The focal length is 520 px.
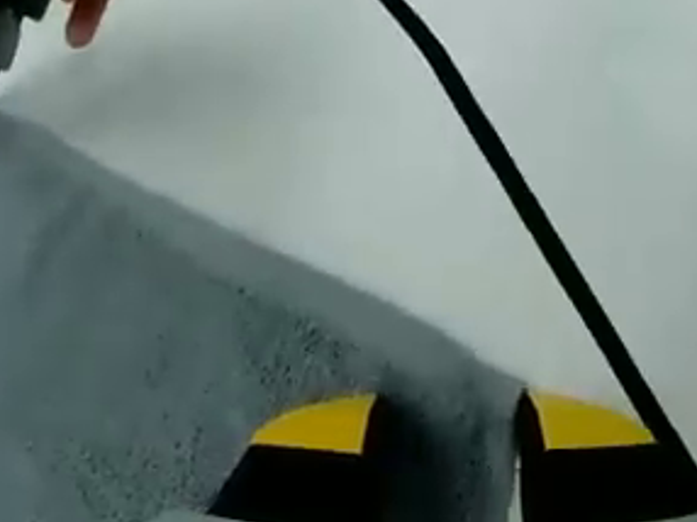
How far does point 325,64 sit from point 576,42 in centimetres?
10.8

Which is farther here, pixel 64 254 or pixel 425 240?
pixel 64 254

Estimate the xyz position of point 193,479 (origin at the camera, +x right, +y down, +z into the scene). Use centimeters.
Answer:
(-4.5, 6.1, 13.1)

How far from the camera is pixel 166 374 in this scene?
0.148 m

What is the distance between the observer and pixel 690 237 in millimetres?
138

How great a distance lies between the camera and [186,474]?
0.436 feet

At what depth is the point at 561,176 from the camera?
159 mm

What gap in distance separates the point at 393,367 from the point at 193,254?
0.080 m

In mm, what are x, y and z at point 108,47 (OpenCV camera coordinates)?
(-142, -109, 253)

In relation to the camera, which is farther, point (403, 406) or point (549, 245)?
point (549, 245)

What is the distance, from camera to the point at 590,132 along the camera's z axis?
16.5cm

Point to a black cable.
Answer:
[481,128]

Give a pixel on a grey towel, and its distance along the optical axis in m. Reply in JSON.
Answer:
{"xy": [76, 401], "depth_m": 0.152}

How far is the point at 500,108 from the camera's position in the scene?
0.178 m

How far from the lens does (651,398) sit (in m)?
0.120

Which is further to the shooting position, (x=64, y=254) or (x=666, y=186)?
(x=64, y=254)

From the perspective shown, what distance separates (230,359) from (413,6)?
175mm

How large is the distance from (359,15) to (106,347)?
17.8 centimetres

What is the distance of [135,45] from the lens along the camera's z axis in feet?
0.814
